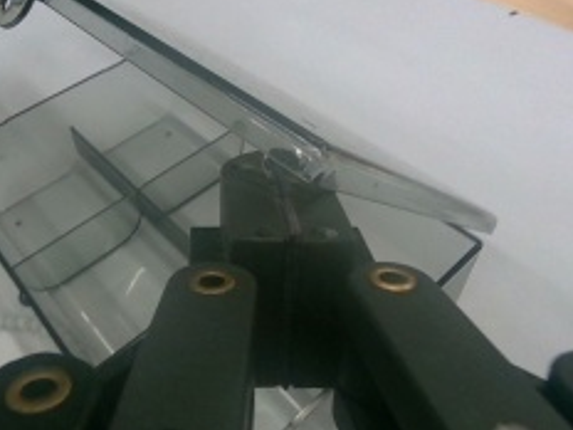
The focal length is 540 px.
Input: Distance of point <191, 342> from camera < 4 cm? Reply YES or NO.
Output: NO
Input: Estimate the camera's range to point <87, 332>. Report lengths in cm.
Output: 20.6
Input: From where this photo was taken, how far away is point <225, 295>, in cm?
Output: 7.0
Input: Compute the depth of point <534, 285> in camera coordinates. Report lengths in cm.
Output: 22.4
